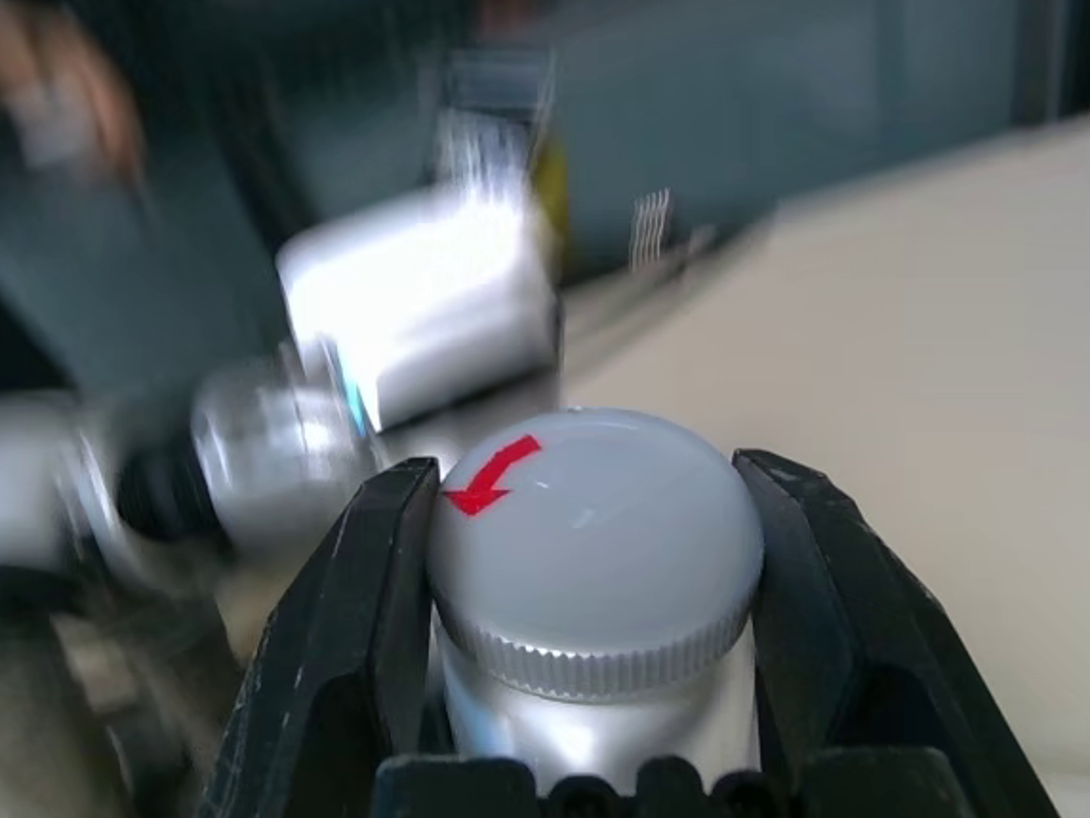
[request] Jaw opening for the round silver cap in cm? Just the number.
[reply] 4.7
